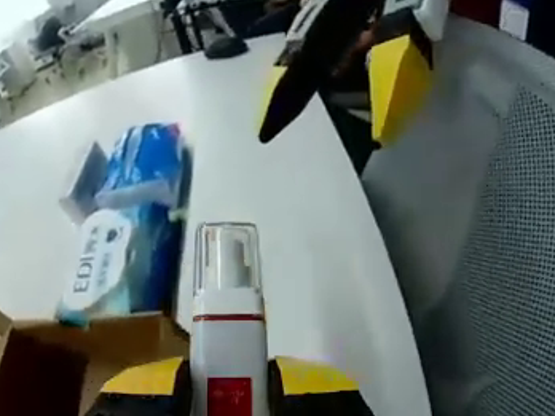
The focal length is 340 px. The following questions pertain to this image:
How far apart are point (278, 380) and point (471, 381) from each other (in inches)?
8.19

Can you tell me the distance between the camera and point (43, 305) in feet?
1.05

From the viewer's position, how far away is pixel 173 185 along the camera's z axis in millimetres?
385

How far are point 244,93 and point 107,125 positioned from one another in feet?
0.90

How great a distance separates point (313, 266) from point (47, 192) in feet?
1.49

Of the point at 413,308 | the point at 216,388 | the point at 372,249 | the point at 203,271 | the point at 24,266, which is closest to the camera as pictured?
the point at 216,388

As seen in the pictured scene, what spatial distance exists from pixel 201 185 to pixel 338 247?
0.629 feet

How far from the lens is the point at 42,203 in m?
0.46

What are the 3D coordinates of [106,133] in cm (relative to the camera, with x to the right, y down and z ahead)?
(-31.5, -14.3, 56.2)

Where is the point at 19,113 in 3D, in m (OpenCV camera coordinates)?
(-2.995, -1.164, 3.040)

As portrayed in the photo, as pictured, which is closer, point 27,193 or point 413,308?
point 413,308

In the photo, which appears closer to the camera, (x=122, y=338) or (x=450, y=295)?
(x=122, y=338)

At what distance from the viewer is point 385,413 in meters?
0.22

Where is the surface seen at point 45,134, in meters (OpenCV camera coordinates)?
(-0.525, -0.175, 0.631)

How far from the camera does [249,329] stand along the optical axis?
0.368 feet

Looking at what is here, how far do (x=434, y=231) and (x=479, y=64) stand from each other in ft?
0.48

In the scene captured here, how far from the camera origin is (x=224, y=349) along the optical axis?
0.11 m

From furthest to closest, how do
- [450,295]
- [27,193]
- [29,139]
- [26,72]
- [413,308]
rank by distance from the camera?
1. [26,72]
2. [29,139]
3. [27,193]
4. [413,308]
5. [450,295]

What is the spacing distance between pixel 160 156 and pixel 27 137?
21.09 inches

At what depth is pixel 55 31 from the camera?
130.73 inches

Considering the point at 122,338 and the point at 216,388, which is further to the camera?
the point at 122,338

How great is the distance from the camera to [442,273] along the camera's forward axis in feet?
0.86

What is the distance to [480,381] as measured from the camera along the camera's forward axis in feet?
0.66
